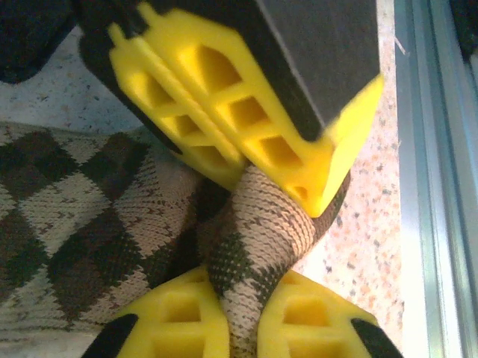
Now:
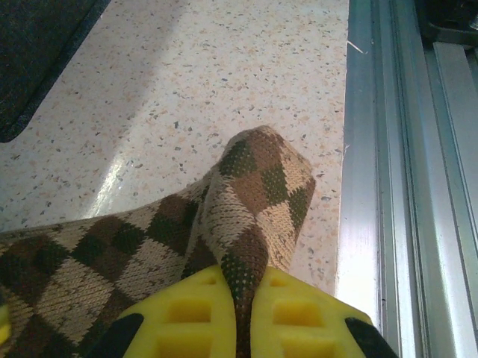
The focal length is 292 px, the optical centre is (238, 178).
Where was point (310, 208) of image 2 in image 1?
[372, 200]
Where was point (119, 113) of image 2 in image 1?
hidden
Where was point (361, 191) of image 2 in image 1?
[417, 189]
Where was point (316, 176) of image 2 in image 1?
[375, 169]
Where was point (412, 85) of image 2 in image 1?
[455, 92]
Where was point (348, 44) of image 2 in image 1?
[395, 41]
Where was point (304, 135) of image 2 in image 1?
hidden
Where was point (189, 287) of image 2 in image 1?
on the gripper
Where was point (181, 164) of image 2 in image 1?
hidden
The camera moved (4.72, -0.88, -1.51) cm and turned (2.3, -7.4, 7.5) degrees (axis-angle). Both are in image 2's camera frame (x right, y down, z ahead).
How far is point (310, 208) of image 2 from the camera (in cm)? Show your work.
Same point in image 1: (372, 200)
Lens distortion: small
With the camera's turn undone = (372, 200) rotated by (-2.3, 7.4, -7.5) degrees = (424, 192)
Shift in x = 424 - 310 = 114 px
Pixels from centre = 424 - 238 = 186 px
Depth = (focal length × move right - pixels from centre × move ahead) / shift = (292 × 4.72 - 186 × (-1.51)) / 114 = (1378.24 - (-280.86)) / 114 = 1659.1 / 114 = 14.6 cm
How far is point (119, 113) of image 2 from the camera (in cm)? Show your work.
Same point in image 1: hidden, so can't triangulate
Depth by eye ≈ 17.6 cm
